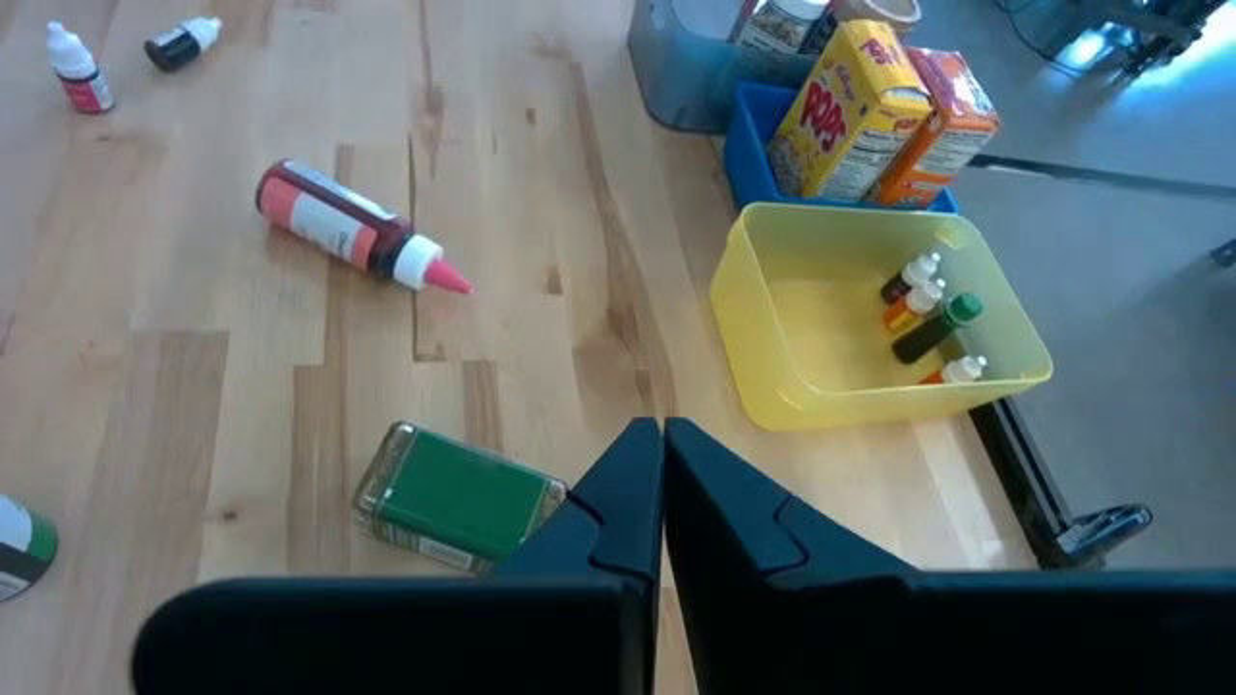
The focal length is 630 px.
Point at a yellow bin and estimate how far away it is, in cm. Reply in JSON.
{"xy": [814, 257], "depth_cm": 42.2}
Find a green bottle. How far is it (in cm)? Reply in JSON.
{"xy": [916, 344], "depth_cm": 41.8}
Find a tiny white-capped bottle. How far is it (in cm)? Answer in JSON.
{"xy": [84, 83], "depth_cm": 33.7}
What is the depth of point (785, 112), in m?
0.461
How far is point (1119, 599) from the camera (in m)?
0.036
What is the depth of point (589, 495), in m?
0.075
